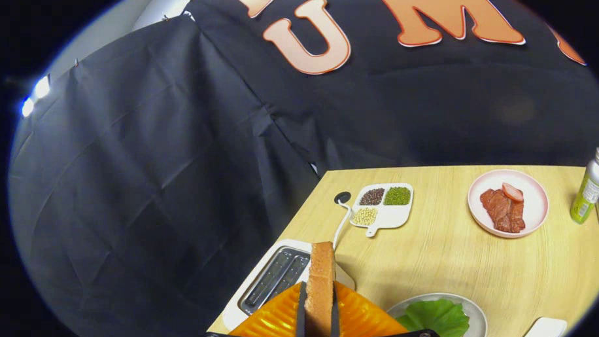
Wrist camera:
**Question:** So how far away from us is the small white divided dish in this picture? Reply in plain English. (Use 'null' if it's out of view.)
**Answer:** Maybe 51.4 centimeters.

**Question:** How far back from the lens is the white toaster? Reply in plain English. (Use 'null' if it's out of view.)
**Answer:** I'd say 29.7 centimeters.

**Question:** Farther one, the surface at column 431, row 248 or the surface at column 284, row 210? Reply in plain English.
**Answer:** The surface at column 284, row 210 is deeper.

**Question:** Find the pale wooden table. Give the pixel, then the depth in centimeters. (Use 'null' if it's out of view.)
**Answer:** column 456, row 261, 28.7 centimeters

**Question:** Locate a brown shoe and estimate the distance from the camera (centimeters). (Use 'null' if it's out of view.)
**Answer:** null

